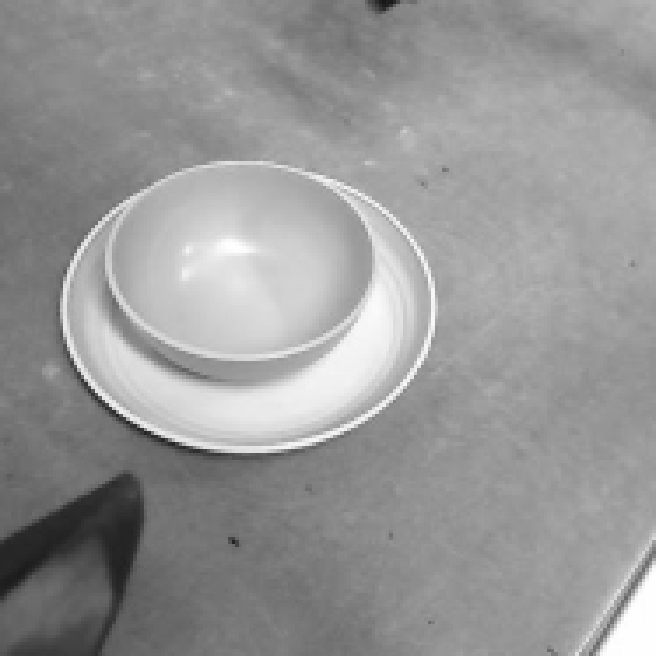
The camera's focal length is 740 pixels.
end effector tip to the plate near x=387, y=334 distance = 31 cm
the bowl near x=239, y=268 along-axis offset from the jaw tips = 32 cm
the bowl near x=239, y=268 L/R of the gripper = left
